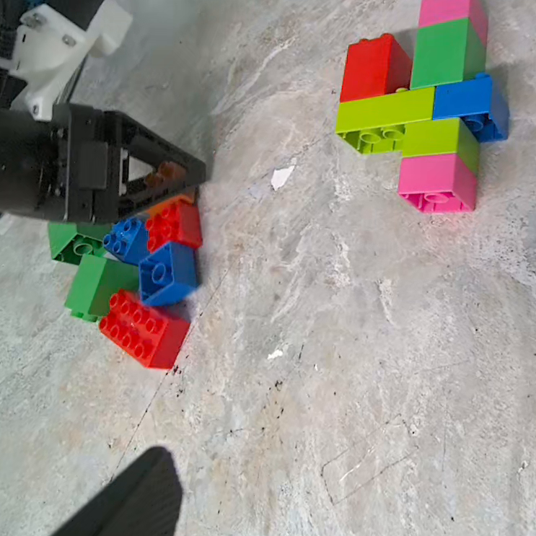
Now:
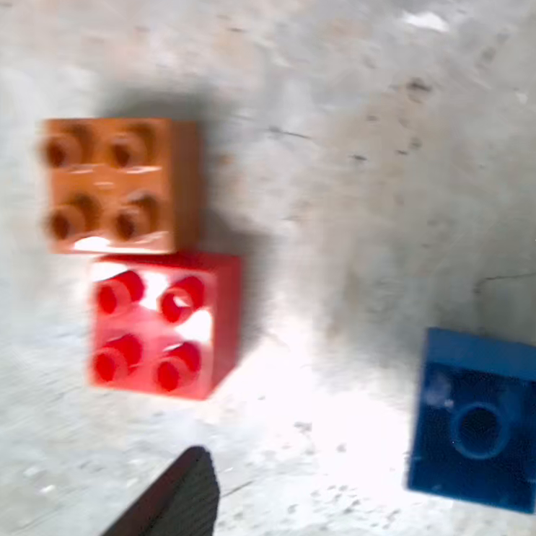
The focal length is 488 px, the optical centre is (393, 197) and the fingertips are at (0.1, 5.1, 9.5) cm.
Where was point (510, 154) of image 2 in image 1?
[318, 396]
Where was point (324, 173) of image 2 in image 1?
[251, 442]
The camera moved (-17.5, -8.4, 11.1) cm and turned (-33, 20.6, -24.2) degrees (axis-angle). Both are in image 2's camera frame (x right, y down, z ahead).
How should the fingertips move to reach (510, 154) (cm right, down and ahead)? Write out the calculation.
Match in image 1: (318, 396)
Lens distortion: small
With the camera's turn undone = (318, 396) rotated by (33, -20.6, 24.2) degrees = (103, 21)
Disparity in x = 103 - 510 = -407 px
Pixels from centre = 103 - 393 = -290 px
Depth = (focal length × move right - pixels from centre × move ahead) / disparity = (488 × (-17.5) - (-290) × 11.1) / (-407) = (-8540 - (-3219)) / (-407) = -5321 / (-407) = 13.1 cm
Right of the camera = (x - centre x) × depth / focal length = (510 - 393) × 13.1 / 488 = 3.1 cm
Down from the camera = (y - centre y) × depth / focal length = (154 - 197) × 13.1 / 488 = -1.2 cm
Offset = (right, down, depth) - fingertips = (3.1, -1.2, 13.1) - (0.1, 5.1, 9.5) = (3.0, -6.3, 3.6) cm
Is that point where the fingertips would close? no
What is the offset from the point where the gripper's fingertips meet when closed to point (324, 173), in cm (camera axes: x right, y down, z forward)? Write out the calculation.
Match in image 1: (251, 442)
Lens distortion: small
With the camera's turn undone = (251, 442) rotated by (33, -20.6, 24.2) degrees = (6, 36)
Disparity in x = 6 - 324 = -318 px
Pixels from centre = 6 - 393 = -387 px
Depth = (focal length × move right - pixels from centre × move ahead) / disparity = (488 × (-17.5) - (-387) × 11.1) / (-318) = (-8540 - (-4295.7)) / (-318) = -4244.3 / (-318) = 13.3 cm
Right of the camera = (x - centre x) × depth / focal length = (324 - 393) × 13.3 / 488 = -1.9 cm
Down from the camera = (y - centre y) × depth / focal length = (173 - 197) × 13.3 / 488 = -0.7 cm
Offset = (right, down, depth) - fingertips = (-1.9, -0.7, 13.3) - (0.1, 5.1, 9.5) = (-2.0, -5.8, 3.8) cm
Is that point where the fingertips would close? no
